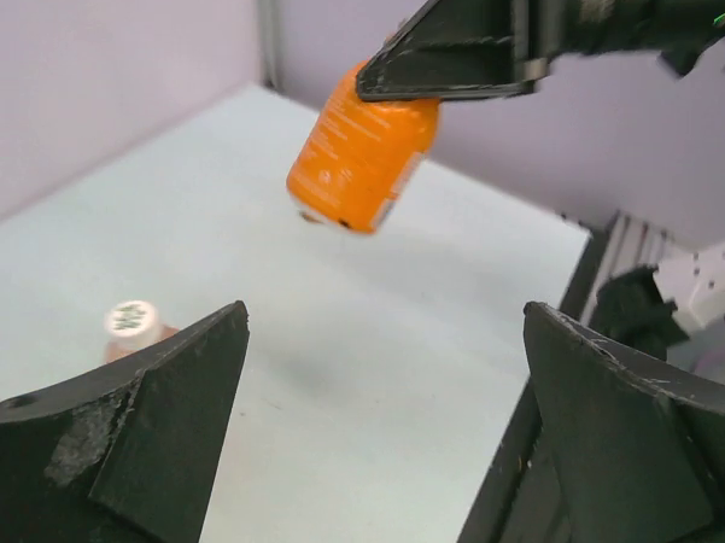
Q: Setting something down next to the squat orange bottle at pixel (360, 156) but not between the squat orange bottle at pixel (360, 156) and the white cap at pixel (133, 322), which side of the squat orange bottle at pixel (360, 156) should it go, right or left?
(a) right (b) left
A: a
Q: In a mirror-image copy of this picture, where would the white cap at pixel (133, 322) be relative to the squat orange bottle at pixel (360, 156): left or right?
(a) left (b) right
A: b
